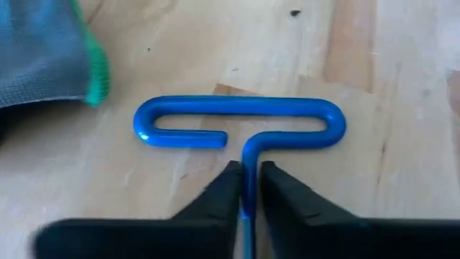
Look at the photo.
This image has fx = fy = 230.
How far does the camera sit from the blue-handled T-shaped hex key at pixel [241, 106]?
10.2 cm

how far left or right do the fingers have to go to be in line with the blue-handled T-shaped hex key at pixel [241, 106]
0.6 cm left

